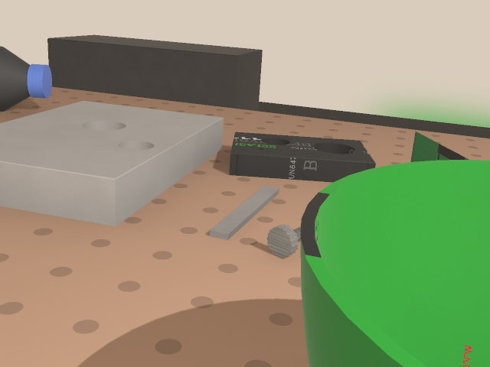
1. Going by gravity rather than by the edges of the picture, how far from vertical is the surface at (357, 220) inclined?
~9 degrees
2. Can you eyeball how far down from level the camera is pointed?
~18 degrees
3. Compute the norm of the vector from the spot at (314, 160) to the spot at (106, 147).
~131 millimeters
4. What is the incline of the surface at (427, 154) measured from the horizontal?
~90 degrees
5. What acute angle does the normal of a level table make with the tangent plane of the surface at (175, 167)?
~0 degrees
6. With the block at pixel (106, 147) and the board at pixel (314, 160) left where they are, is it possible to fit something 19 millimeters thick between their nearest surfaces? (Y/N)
N
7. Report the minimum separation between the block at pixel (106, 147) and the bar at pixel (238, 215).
~46 millimeters
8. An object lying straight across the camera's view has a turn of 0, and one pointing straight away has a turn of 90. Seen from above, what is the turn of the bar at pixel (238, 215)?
~69 degrees
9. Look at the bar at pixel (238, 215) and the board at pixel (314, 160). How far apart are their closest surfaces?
~27 millimeters
